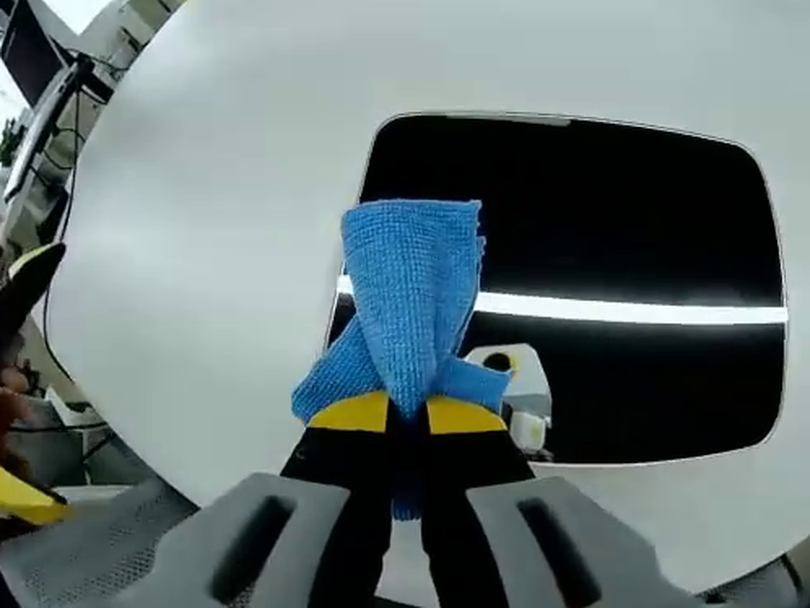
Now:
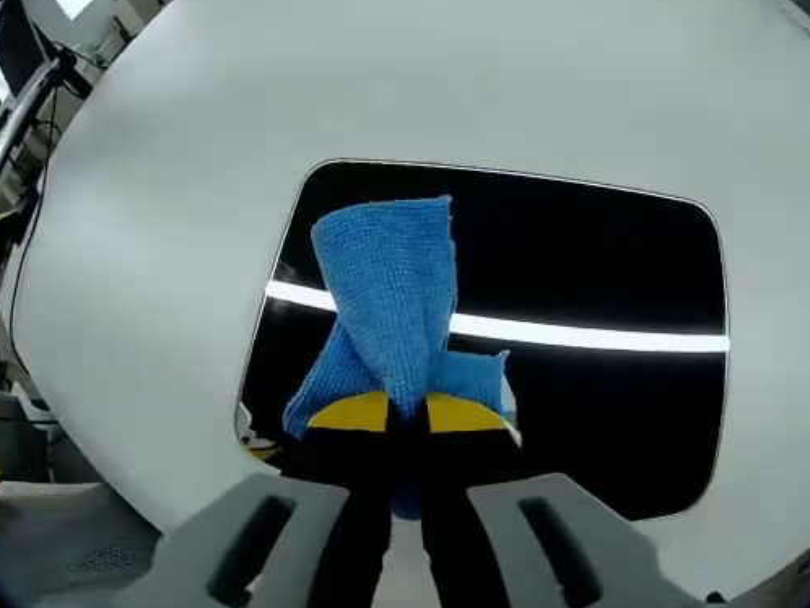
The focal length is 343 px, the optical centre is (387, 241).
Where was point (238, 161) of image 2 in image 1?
[287, 136]
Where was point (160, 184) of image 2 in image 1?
[200, 169]
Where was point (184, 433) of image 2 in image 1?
[250, 427]
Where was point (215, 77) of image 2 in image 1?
[246, 60]
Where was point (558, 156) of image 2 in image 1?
[614, 111]
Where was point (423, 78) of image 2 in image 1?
[471, 43]
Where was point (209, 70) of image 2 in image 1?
[238, 55]
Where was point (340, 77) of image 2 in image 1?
[385, 47]
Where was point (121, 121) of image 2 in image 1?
[146, 115]
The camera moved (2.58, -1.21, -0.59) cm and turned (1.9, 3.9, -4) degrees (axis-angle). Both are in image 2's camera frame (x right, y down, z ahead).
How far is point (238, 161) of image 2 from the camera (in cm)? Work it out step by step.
In image 1: (287, 136)
Lens distortion: too large to triangulate
Depth ~ 20.5 cm
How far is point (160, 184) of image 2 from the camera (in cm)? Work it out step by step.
In image 1: (200, 169)
Lens distortion: too large to triangulate
Depth ~ 21.8 cm
